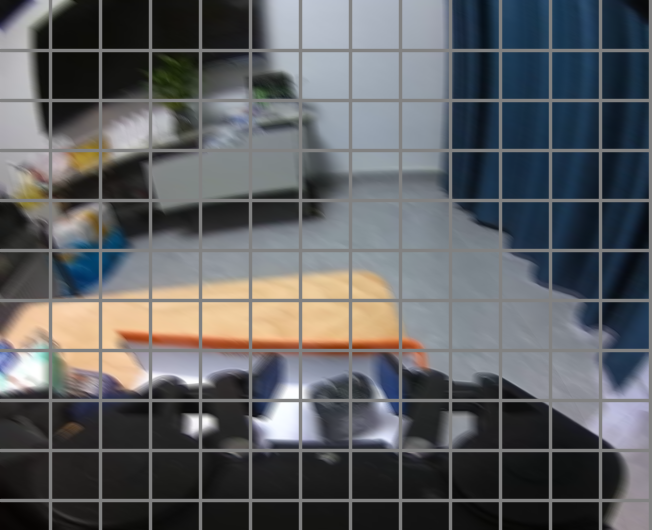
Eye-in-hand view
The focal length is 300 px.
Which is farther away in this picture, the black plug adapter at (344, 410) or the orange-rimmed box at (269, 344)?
the orange-rimmed box

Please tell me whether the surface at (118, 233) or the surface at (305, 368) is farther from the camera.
the surface at (118, 233)

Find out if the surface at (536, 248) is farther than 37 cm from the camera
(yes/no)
yes

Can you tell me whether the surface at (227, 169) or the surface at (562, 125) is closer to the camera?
the surface at (562, 125)

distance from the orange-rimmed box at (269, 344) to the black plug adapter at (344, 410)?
~6.4 cm

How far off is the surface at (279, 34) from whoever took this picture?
~102.8 cm

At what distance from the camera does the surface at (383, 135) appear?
~140.5 cm

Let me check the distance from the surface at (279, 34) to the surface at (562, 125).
~123.4 cm

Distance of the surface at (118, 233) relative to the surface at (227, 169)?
~62.8 cm

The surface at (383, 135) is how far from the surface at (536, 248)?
~94.0 cm

